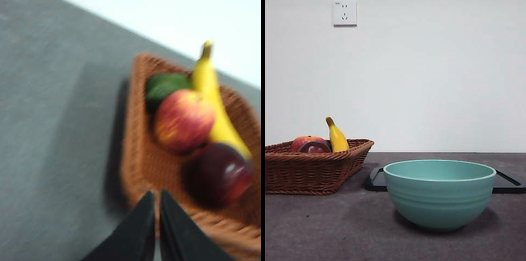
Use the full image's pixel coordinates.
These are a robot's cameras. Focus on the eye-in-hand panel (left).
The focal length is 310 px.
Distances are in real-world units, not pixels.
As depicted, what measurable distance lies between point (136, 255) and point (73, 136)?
267mm

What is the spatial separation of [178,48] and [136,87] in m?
0.420

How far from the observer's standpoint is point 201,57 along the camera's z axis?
426mm

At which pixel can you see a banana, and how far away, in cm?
[215, 98], 41.5 cm

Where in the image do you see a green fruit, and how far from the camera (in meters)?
(165, 86), 0.397 meters

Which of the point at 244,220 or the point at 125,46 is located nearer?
the point at 244,220

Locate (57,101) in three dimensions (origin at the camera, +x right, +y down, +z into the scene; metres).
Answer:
(-0.086, -0.035, 0.376)

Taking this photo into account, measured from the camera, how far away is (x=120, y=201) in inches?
11.52

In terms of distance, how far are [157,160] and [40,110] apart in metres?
0.140

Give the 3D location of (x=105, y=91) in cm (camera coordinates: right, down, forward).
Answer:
(-3.5, -5.5, 44.1)

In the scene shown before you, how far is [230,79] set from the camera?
737 mm

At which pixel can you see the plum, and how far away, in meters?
(220,175), 0.292 meters

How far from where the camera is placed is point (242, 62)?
74.2 centimetres

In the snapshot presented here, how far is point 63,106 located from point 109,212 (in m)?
0.151

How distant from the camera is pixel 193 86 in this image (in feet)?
1.405

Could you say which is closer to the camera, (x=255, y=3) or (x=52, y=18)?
(x=52, y=18)

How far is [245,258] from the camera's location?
28.5 centimetres

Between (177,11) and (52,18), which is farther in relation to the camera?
(177,11)

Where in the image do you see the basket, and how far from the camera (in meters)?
(139, 167), 0.241 meters

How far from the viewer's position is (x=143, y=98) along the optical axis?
390mm

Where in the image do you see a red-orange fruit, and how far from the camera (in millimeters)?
(183, 120), 336 millimeters

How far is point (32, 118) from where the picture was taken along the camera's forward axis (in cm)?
33.4
